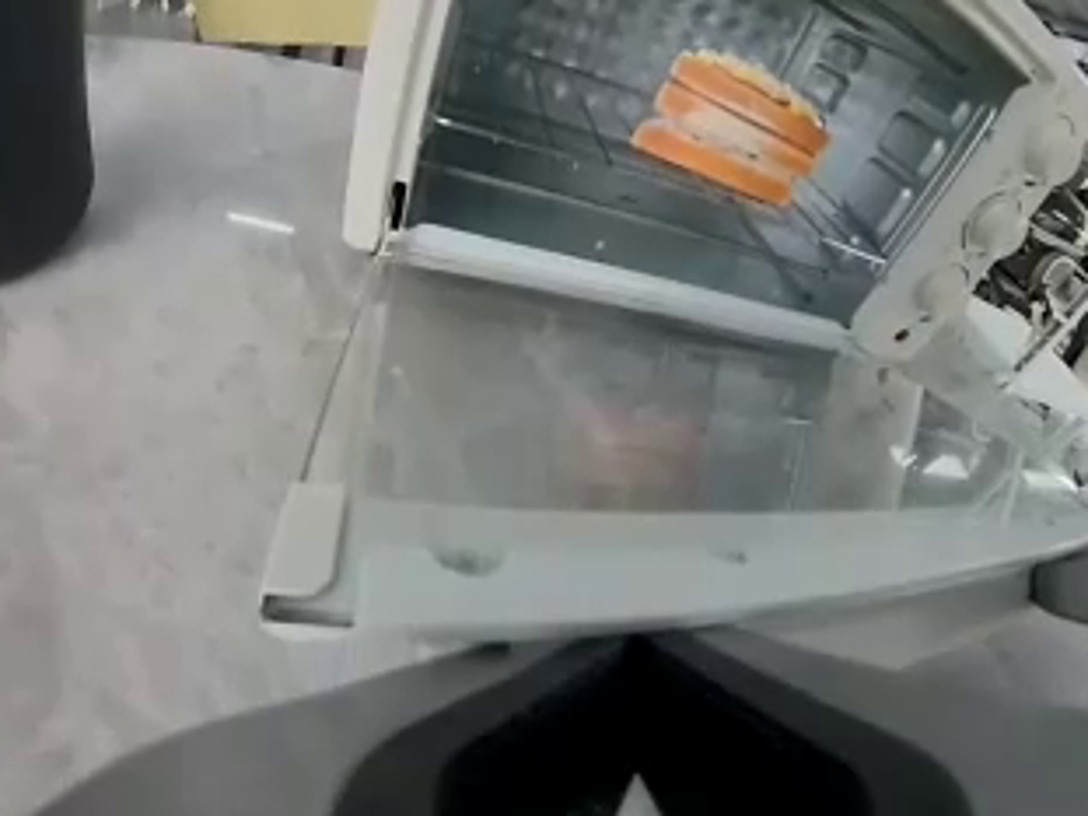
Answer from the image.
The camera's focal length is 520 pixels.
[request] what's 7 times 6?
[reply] 7 times 6 is 42.
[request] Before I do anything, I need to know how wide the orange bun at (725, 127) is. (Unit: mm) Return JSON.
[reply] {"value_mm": 73}
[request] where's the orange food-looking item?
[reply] it's on the wire rack inside the toaster oven.
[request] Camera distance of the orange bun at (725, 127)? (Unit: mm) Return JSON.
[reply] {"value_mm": 293}
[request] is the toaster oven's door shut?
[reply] no, the door is open, folded down toward the gripper.
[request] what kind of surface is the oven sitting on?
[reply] a light grey, mottled countertop
